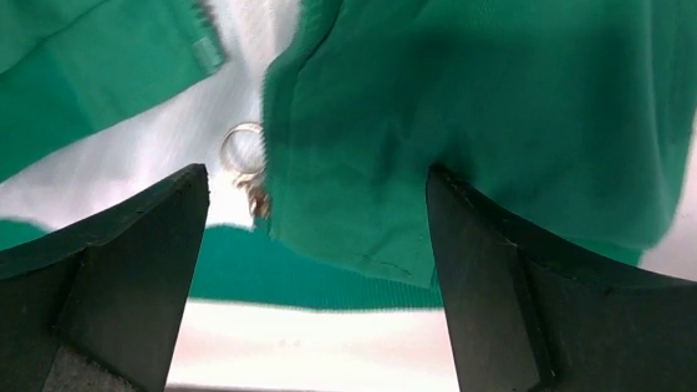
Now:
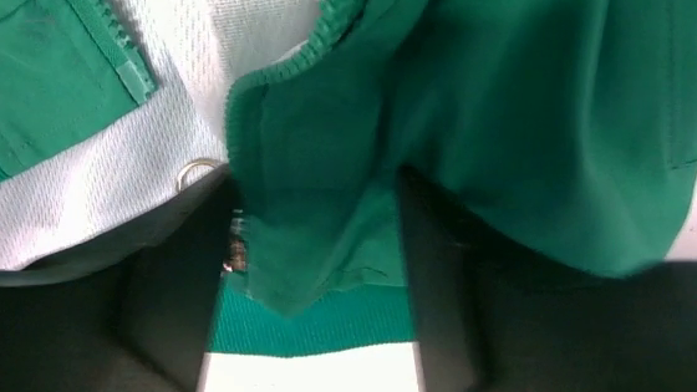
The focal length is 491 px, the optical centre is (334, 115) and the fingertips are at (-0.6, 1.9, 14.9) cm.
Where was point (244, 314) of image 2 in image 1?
[276, 264]
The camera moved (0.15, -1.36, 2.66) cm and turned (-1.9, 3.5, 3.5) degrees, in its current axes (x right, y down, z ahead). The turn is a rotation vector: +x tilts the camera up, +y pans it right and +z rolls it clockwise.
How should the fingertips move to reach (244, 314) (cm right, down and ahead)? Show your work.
Same point in image 1: (276, 264)
Lens distortion: small
Without the rotation = (276, 264) rotated by (1.9, -3.5, -3.5) degrees = (255, 252)
Disparity in y = 252 - 314 = -62 px
Pixels from centre = 252 - 115 = 137 px
Depth = (focal length · move down - pixels from centre · move ahead) / disparity = (491 · (-1.36) - 137 · 2.66) / (-62) = (-667.76 - 364.42) / (-62) = -1032.18 / (-62) = 16.6 cm
Right of the camera = (x - centre x) · depth / focal length = (244 - 334) · 16.6 / 491 = -3.0 cm
Down from the camera = (y - centre y) · depth / focal length = (314 - 115) · 16.6 / 491 = 6.7 cm
Offset = (right, down, depth) - fingertips = (-3.0, 6.7, 16.6) - (-0.6, 1.9, 14.9) = (-2.4, 4.8, 1.7) cm
Is that point where the fingertips would close? no
